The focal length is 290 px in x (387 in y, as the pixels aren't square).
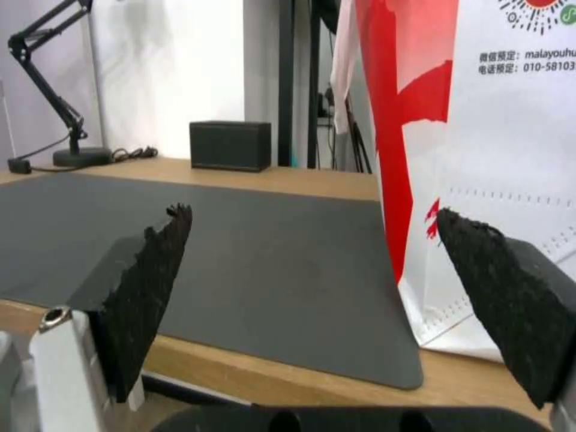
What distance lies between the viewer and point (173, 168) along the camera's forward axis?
31.69 inches

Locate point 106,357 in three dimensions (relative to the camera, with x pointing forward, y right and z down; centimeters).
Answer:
(7.4, -4.7, 2.7)

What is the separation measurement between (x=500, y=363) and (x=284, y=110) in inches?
33.24

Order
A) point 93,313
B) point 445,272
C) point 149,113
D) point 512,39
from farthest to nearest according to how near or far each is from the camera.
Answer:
point 149,113 > point 445,272 > point 512,39 > point 93,313

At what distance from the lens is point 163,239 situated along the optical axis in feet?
0.34

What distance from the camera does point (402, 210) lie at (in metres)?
0.25

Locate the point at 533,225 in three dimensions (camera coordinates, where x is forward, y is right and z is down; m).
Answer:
(0.201, 0.170, 0.004)

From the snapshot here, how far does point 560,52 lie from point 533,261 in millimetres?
164

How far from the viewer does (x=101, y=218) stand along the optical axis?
1.569ft

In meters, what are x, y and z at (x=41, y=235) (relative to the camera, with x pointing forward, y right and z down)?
(0.416, -0.357, 0.020)

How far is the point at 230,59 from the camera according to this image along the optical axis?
861mm

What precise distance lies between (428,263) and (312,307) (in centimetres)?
11.3

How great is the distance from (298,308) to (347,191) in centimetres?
38.7

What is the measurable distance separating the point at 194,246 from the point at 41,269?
0.569 feet

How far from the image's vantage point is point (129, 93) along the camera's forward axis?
0.97m

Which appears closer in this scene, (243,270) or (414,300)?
(414,300)

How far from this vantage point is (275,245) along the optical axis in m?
0.41

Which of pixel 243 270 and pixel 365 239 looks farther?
pixel 365 239

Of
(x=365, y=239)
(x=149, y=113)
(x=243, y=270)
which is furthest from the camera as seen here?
(x=149, y=113)

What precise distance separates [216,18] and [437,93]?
798mm

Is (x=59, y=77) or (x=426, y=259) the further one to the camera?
(x=59, y=77)

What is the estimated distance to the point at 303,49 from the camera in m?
1.32

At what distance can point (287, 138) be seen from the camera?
997mm
